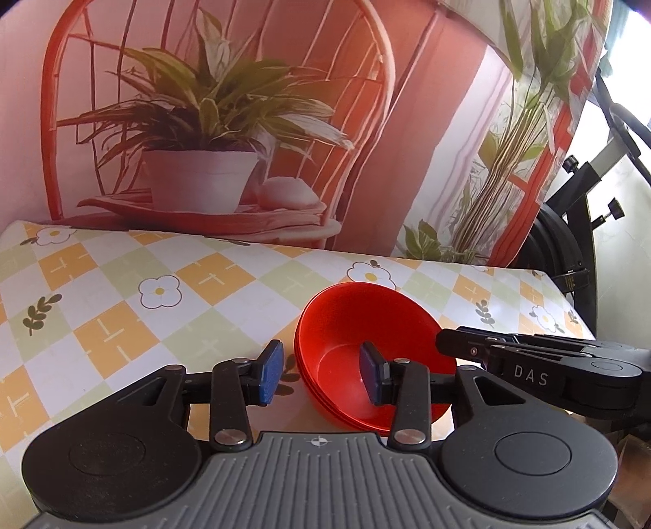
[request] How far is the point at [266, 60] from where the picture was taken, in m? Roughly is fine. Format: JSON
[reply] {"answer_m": 0.25}
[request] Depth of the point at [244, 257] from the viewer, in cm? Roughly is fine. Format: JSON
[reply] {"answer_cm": 31}
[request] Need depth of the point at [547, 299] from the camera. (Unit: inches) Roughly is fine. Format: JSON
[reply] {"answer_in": 17}
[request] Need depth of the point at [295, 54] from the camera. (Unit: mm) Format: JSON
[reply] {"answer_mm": 257}
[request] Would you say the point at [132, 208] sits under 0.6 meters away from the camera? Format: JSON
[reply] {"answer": true}
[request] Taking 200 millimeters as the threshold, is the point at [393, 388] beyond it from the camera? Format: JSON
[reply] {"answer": false}
